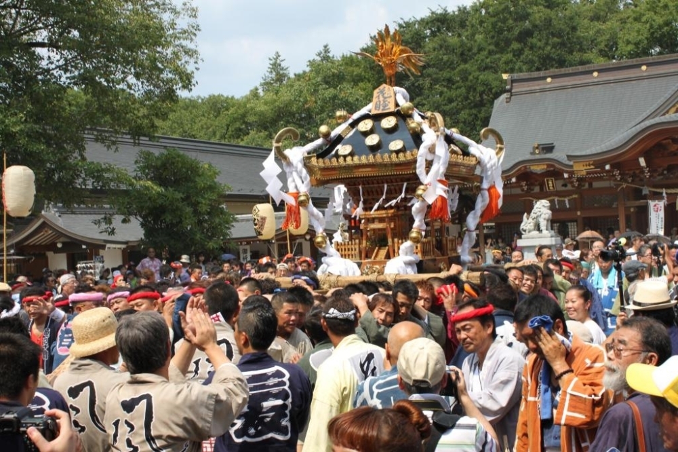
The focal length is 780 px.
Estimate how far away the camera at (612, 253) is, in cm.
630.9
